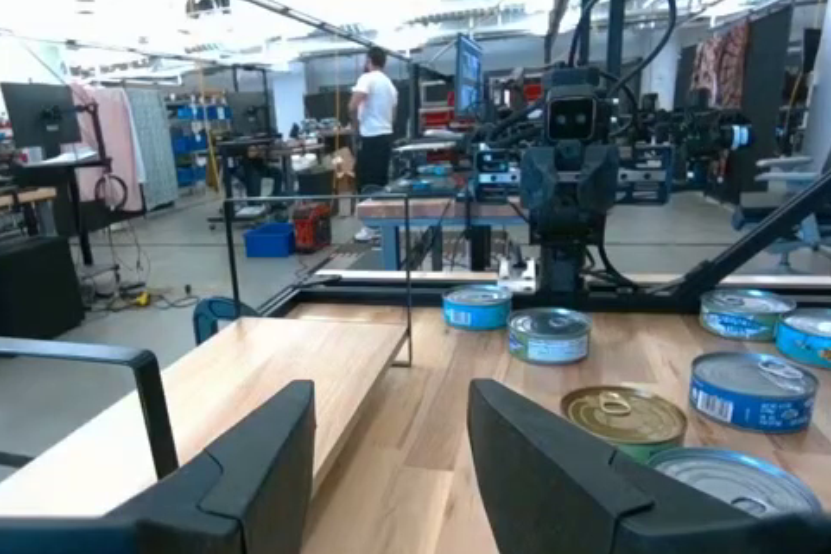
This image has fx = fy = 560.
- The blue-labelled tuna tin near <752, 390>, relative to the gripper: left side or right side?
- Should be right.
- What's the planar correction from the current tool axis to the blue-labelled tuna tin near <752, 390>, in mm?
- It's 299 millimeters to the right and 147 millimeters down.
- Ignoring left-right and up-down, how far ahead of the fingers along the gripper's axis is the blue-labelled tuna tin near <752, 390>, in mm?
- 282 millimeters from the fingertips.
